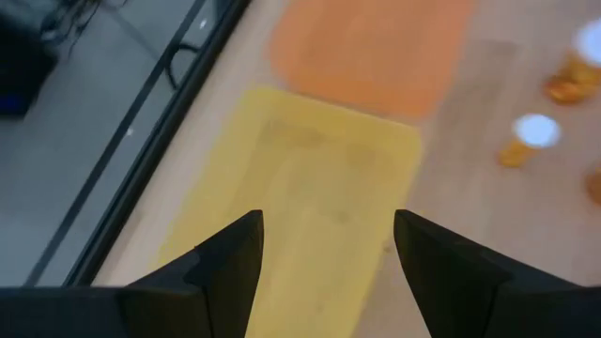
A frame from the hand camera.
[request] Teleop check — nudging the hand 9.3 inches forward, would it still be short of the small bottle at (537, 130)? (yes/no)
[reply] no
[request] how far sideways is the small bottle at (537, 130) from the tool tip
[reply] right 6.7 inches
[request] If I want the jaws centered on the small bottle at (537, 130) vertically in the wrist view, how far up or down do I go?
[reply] up 0.2 inches
